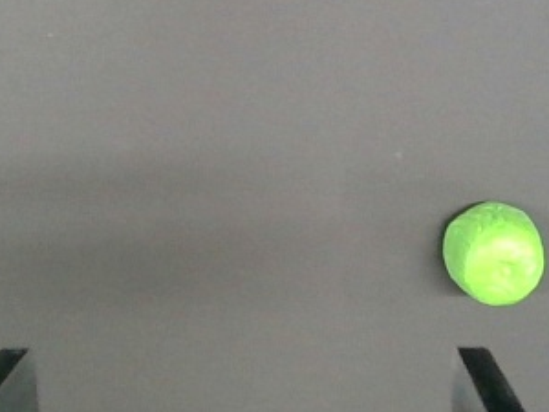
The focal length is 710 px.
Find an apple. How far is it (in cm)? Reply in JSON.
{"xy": [493, 251], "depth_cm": 51.3}
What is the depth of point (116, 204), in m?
0.58
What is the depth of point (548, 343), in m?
0.60
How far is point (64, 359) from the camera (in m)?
0.61
